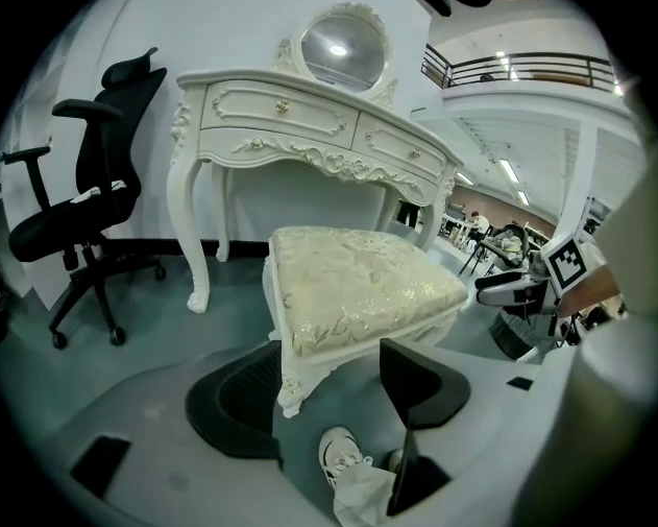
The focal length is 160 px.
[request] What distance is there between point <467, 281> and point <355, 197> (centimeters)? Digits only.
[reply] 149.2
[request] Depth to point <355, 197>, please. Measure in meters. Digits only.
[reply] 0.884
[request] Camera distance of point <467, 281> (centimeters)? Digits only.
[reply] 133.4
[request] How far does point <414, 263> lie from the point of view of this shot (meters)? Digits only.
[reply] 0.270
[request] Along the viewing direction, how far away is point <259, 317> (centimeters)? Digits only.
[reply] 56.4
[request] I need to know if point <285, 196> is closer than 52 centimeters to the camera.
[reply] No
